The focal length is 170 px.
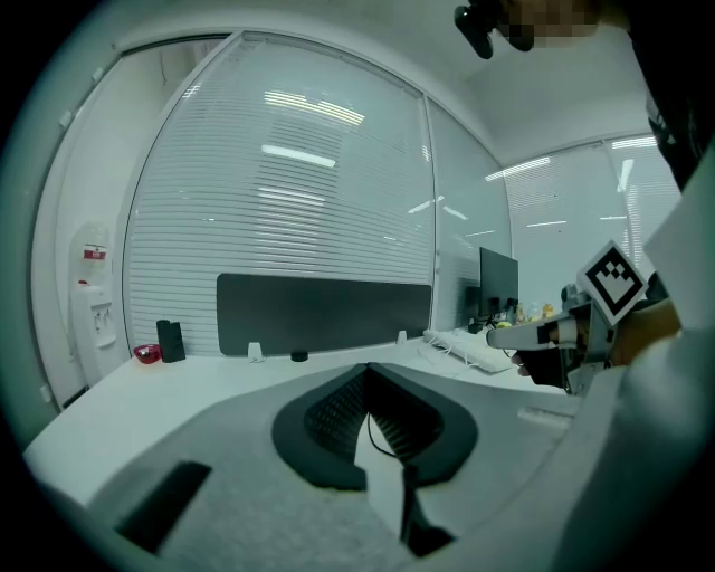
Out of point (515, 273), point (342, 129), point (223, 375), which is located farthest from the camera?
point (515, 273)

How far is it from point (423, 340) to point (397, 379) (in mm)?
692

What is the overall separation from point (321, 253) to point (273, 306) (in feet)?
0.723

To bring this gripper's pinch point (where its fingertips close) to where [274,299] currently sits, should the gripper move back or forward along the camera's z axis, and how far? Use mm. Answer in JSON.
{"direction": "forward", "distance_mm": 335}

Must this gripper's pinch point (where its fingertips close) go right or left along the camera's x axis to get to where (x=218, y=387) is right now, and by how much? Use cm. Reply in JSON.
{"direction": "left", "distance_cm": 32.2}

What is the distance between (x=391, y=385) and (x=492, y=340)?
6.42 inches

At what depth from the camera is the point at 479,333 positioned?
2.283ft

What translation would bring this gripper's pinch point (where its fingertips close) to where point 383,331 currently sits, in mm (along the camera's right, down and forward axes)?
(82, 129, 507)

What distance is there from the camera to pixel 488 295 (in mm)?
765

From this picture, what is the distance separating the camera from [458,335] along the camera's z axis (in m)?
0.691

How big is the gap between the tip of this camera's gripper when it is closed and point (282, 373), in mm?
392

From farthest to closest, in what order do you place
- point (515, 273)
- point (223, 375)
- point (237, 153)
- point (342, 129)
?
point (515, 273)
point (342, 129)
point (237, 153)
point (223, 375)

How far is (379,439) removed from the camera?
8.57 inches

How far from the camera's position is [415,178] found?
0.703 metres

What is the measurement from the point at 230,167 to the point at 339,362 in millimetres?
693

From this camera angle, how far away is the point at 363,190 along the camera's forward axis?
0.586 meters

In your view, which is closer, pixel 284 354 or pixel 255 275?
pixel 255 275

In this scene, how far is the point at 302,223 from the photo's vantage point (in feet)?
1.628

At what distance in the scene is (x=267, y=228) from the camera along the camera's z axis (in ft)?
1.478

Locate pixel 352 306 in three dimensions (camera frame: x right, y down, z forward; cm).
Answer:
(-2.5, 7.9, 55.4)

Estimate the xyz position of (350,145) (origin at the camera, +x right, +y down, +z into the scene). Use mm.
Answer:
(-38, -537, 551)

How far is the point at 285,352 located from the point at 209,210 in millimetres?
480

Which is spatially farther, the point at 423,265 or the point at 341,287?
the point at 423,265

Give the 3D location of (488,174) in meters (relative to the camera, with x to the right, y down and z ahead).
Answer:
(1.117, -0.940, 1.100)

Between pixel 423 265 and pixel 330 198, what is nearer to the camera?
pixel 330 198

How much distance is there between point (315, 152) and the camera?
0.496m

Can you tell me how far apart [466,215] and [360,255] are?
80.1cm
